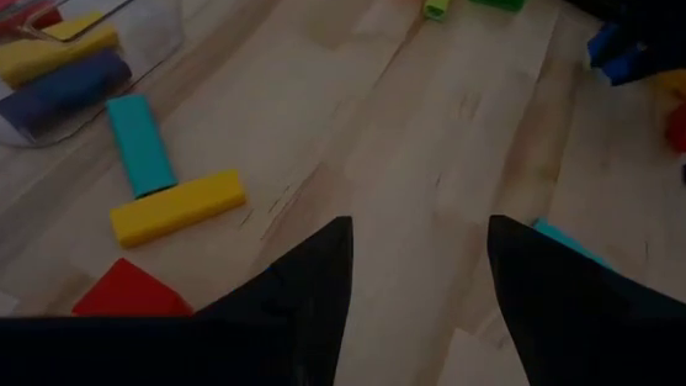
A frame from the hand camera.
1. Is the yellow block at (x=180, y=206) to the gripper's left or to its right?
I'm going with left.
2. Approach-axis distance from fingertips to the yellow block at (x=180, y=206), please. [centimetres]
Around 12.5 cm to go.
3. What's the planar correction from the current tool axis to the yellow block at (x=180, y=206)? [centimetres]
You'd move 13.9 cm left and 5.1 cm down.
